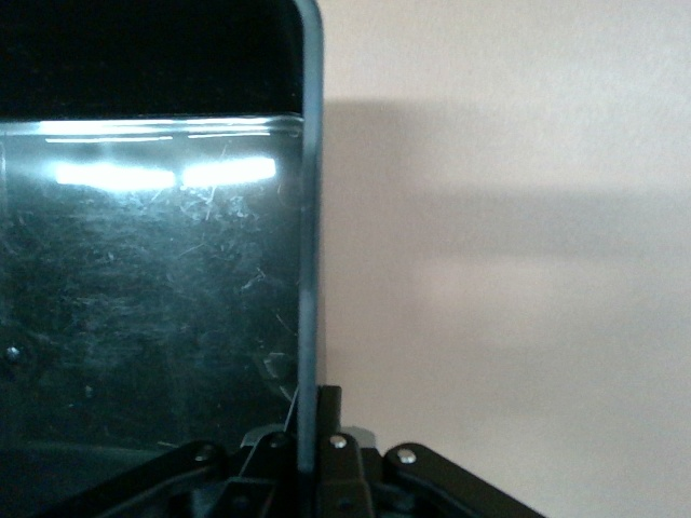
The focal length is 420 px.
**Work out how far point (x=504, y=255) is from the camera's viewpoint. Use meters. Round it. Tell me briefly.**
0.20 m or so.

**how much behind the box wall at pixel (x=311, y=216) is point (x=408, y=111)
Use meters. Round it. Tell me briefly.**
My estimate is 0.09 m.

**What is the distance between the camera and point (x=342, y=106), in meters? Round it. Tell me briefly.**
Roughly 0.18 m from the viewpoint.

